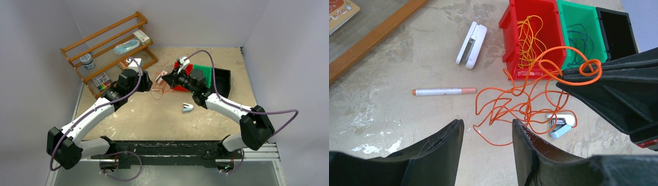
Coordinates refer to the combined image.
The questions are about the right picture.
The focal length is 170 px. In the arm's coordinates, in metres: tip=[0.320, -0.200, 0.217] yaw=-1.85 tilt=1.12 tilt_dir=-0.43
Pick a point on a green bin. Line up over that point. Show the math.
Green bin: at (579, 13)
Going straight down, the gripper lands at: (460, 132)
Offset right in the image ≈ 0.270 m
Offset up in the image ≈ 0.298 m
Image right, in the arm's axes = (cos(yaw), sin(yaw)) = (cos(-1.85), sin(-1.85)) = (-0.276, -0.961)
Image up, in the arm's axes = (-sin(yaw), cos(yaw)) = (0.961, -0.276)
Move = offset right × image right + offset up × image up = 0.270 × (-0.276, -0.961) + 0.298 × (0.961, -0.276) = (0.212, -0.342) m
Target = tip + move = (0.320, -0.200) + (0.212, -0.342) = (0.532, -0.542) m
Distance to move = √(0.212² + (-0.342)²) = 0.402 m
Lined up to begin with (within 0.02 m)? 0.402 ≥ 0.02, so no
